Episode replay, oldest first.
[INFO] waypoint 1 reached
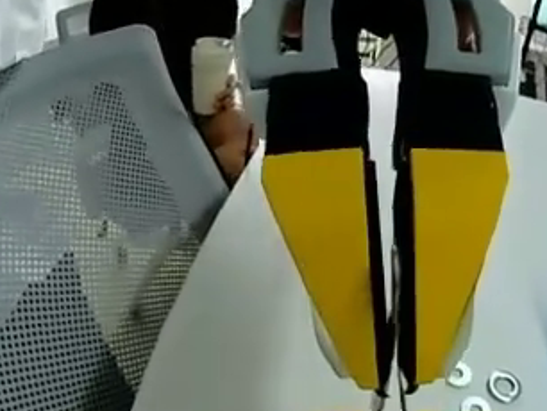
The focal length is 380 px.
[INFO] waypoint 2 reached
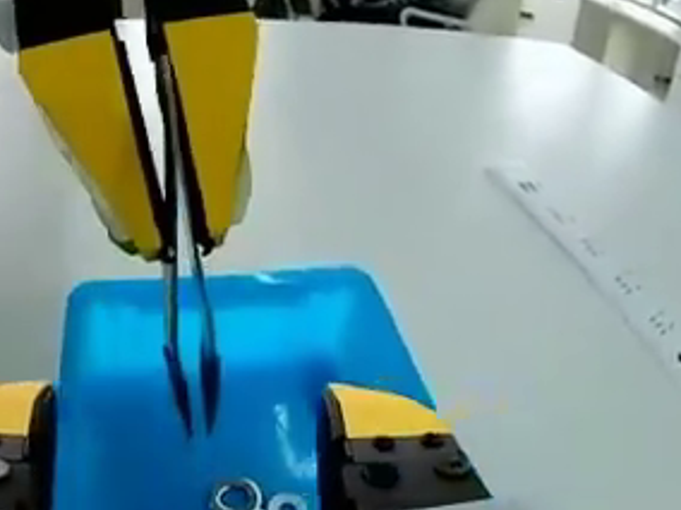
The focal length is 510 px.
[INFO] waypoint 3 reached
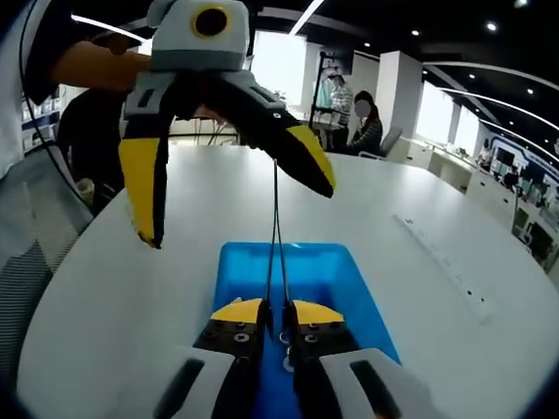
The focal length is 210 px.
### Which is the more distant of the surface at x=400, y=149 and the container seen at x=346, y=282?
The surface at x=400, y=149.

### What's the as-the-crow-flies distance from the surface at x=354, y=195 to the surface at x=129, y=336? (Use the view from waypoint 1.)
19.2 centimetres.

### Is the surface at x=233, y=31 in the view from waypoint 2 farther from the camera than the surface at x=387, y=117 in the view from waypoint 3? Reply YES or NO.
NO.

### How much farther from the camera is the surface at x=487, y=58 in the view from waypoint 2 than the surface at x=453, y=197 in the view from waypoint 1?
66.5 centimetres.

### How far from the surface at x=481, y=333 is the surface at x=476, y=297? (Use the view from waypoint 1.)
3.0 centimetres.

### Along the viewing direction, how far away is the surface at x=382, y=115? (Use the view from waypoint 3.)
338.4 centimetres.

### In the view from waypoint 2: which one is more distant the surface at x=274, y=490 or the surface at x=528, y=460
The surface at x=528, y=460.

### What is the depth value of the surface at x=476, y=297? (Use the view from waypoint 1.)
20.6 centimetres.

